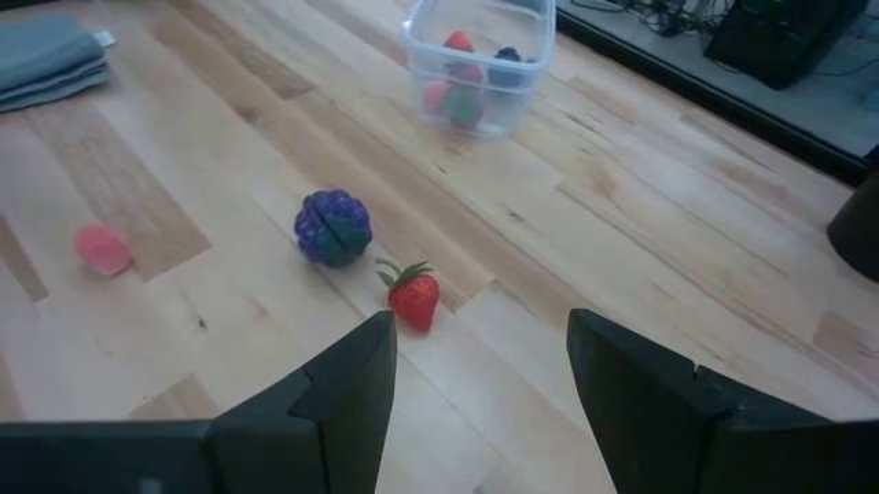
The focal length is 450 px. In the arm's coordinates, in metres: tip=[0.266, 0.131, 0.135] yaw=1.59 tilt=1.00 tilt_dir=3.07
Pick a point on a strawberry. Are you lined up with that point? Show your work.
Strawberry: pixel (414, 298)
Where the gripper would land if lowered straight down: (417, 460)
Offset right in the picture: about -0.007 m
Offset up in the picture: about 0.086 m
Picture right, in the arm's axes = (cos(yaw), sin(yaw)) = (cos(1.59), sin(1.59)) = (-0.019, 1.000)
Picture up, in the arm's axes = (-sin(yaw), cos(yaw)) = (-1.000, -0.019)
Move = offset right * picture right + offset up * picture up = -0.007 * (-0.019, 1.000) + 0.086 * (-1.000, -0.019) = (-0.086, -0.009) m
Target = tip + move = (0.266, 0.131) + (-0.086, -0.009) = (0.180, 0.122) m
Length of the move = sqrt((-0.086)^2 + (-0.009)^2) = 0.086 m
Lined up (within 0.02 m)? 0.086 >= 0.02, so no
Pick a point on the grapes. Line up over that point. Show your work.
Grapes: pixel (333, 227)
Where the gripper would land if lowered straight down: (417, 460)
Offset right in the picture: about -0.060 m
Offset up in the picture: about 0.124 m
Picture right, in the arm's axes = (cos(yaw), sin(yaw)) = (cos(1.59), sin(1.59)) = (-0.019, 1.000)
Picture up, in the arm's axes = (-sin(yaw), cos(yaw)) = (-1.000, -0.019)
Move = offset right * picture right + offset up * picture up = -0.060 * (-0.019, 1.000) + 0.124 * (-1.000, -0.019) = (-0.123, -0.062) m
Target = tip + move = (0.266, 0.131) + (-0.123, -0.062) = (0.143, 0.069) m
Length of the move = sqrt((-0.123)^2 + (-0.062)^2) = 0.138 m
Lined up already (within 0.02 m)? 0.138 >= 0.02, so no
